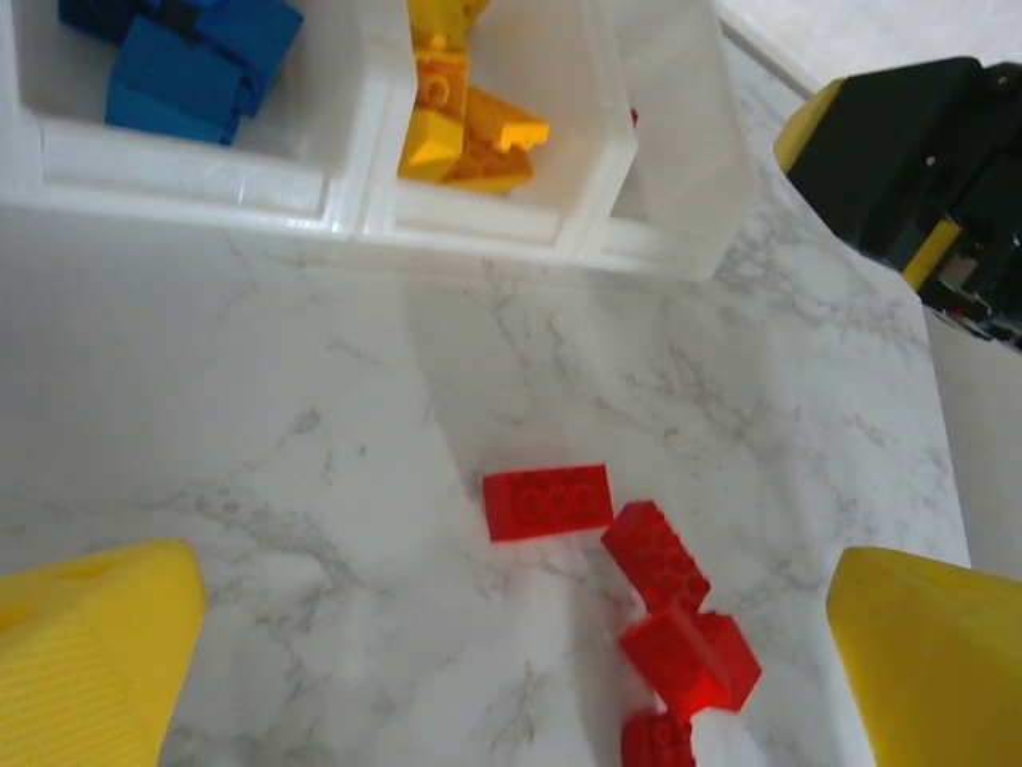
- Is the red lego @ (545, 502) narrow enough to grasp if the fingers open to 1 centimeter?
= No.
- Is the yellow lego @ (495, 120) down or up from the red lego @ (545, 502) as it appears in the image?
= up
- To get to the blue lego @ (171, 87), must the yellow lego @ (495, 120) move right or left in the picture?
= left
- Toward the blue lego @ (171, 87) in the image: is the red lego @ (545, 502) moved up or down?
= up
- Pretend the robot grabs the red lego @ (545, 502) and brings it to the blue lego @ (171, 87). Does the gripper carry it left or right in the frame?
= left
